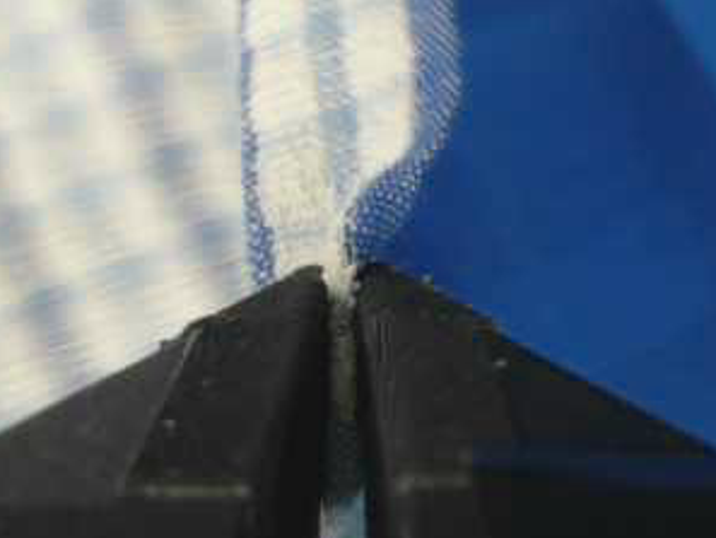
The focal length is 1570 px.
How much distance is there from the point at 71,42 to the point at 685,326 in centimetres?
9.8

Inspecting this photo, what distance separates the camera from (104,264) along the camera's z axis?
0.724ft

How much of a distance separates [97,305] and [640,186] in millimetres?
78

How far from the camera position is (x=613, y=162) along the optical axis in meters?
0.223

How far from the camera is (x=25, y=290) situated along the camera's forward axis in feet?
0.723

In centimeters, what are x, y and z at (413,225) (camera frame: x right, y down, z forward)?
(0.8, -0.6, 22.2)

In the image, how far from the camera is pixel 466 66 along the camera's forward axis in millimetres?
228

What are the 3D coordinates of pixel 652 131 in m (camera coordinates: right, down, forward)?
(0.042, -0.020, 0.223)

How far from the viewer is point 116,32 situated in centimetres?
23.1

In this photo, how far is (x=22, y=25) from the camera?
9.14 inches

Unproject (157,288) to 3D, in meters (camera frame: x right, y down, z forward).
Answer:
(-0.028, 0.003, 0.219)

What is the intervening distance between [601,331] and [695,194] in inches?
0.96

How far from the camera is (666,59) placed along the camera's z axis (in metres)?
0.227

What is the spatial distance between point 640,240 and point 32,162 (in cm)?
8.8

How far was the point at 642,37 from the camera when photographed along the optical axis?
228 mm

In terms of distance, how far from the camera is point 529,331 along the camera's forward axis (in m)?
0.216
